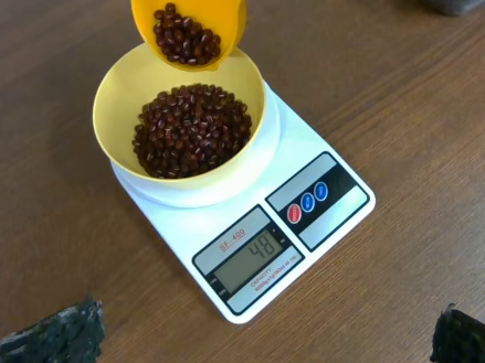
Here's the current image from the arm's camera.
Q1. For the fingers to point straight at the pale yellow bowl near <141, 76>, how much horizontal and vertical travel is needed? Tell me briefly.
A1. 4.0 inches left and 1.4 inches up.

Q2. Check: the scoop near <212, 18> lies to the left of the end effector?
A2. yep

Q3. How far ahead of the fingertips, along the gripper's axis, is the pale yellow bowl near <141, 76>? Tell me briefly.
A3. I'd say 8.6 inches.

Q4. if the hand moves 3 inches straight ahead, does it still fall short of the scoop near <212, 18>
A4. yep

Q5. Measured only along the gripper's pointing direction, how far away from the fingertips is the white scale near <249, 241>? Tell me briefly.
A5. The white scale is 6.4 inches ahead.

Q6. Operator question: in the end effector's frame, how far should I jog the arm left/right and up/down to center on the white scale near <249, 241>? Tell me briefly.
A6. Go 0.7 inches left and 3.1 inches down.

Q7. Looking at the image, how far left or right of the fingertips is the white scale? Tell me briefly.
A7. It's 0.7 inches left.

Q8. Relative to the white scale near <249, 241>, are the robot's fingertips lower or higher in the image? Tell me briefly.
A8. In the image, the robot's fingertips appear lower than the white scale near <249, 241>.

